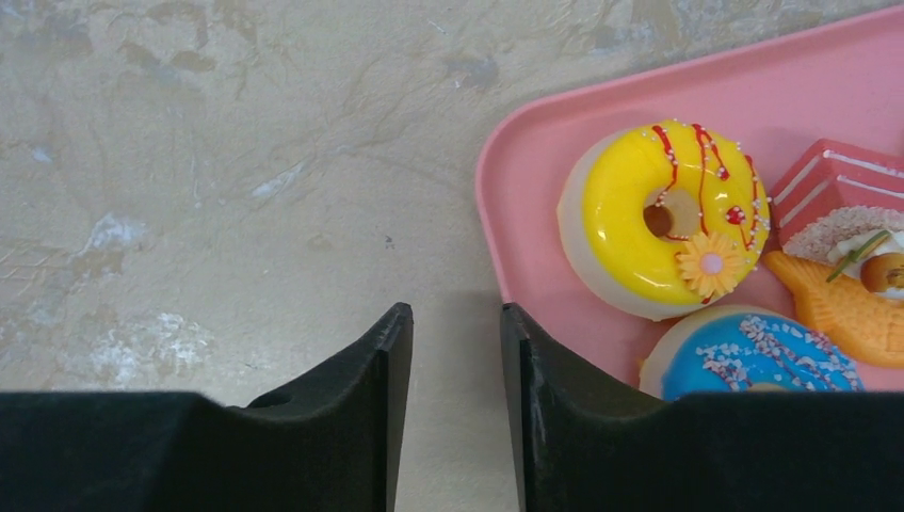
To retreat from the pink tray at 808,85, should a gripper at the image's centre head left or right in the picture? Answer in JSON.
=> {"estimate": "left"}
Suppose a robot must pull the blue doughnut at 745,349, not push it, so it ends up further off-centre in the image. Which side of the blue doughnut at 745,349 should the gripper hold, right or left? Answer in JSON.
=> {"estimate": "right"}
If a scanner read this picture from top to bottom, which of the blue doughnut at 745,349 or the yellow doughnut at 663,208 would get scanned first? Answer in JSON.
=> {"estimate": "the yellow doughnut"}
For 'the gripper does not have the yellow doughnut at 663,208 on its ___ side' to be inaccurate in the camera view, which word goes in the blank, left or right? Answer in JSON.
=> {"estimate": "right"}
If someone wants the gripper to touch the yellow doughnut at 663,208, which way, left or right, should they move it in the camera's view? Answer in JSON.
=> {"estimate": "right"}
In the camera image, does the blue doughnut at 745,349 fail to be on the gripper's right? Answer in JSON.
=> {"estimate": "no"}
